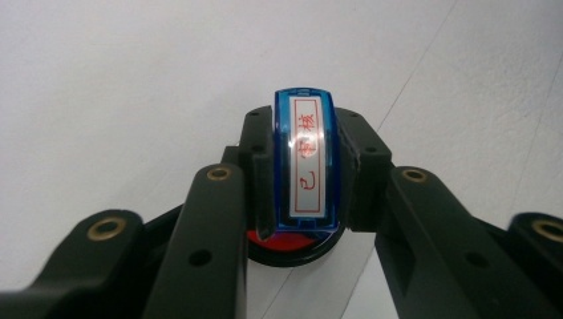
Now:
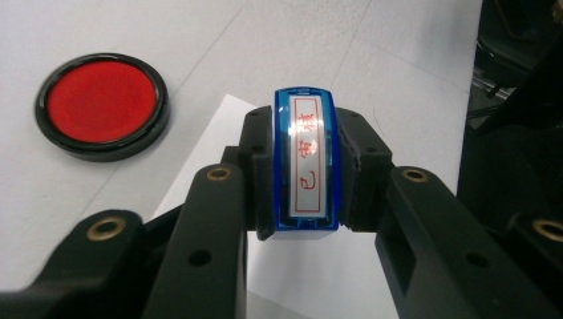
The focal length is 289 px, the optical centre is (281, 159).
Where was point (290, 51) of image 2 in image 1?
[468, 135]
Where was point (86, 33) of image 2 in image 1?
[252, 92]
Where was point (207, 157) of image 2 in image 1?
hidden
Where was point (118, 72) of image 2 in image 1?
hidden
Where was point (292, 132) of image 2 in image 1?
moved
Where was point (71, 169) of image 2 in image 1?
hidden
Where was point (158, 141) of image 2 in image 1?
[332, 244]
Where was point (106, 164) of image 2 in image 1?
[278, 268]
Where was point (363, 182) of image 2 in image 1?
on the gripper
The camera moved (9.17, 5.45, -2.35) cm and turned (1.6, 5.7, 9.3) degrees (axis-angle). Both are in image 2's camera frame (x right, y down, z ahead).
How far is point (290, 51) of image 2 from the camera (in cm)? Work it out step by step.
Match in image 1: (468, 135)
Lens distortion: small
With the camera's turn undone = (468, 135) rotated by (-1.6, -5.7, -9.3) degrees = (424, 118)
Shift in x = 424 - 290 = 134 px
Pixels from centre = 424 - 281 = 143 px
Depth = (focal length × move right - pixels from centre × move ahead) / shift = (289 × 9.17 - 143 × (-2.35)) / 134 = (2650.13 - (-336.05)) / 134 = 2986.18 / 134 = 22.3 cm
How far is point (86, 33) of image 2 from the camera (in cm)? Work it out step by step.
Match in image 1: (252, 92)
Lens distortion: small
With the camera's turn undone = (252, 92) rotated by (-1.6, -5.7, -9.3) degrees = (213, 107)
Shift in x = 213 - 86 = 127 px
Pixels from centre = 213 - 281 = -68 px
Depth = (focal length × move right - pixels from centre × move ahead) / shift = (289 × 9.17 - (-68) × (-2.35)) / 127 = (2650.13 - 159.8) / 127 = 2490.33 / 127 = 19.6 cm
